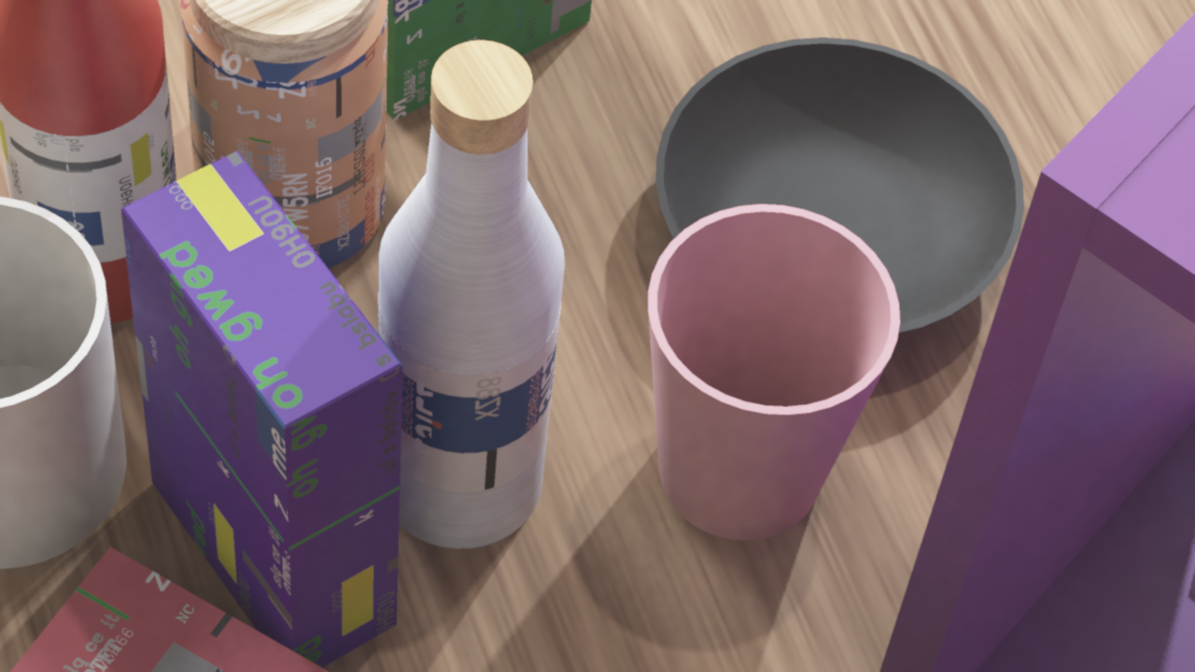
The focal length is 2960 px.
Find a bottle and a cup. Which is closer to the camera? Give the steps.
Bottle: at (472, 308), depth ~ 93.4 cm
Cup: at (765, 344), depth ~ 106.8 cm
Compare the depths: 93.4 < 106.8
Closer to the camera: bottle
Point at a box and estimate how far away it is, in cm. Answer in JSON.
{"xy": [267, 411], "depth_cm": 88.8}
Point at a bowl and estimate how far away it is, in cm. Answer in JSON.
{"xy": [853, 161], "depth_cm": 115.8}
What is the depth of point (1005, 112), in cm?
118.2
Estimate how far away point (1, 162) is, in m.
1.135
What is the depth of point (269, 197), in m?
0.927
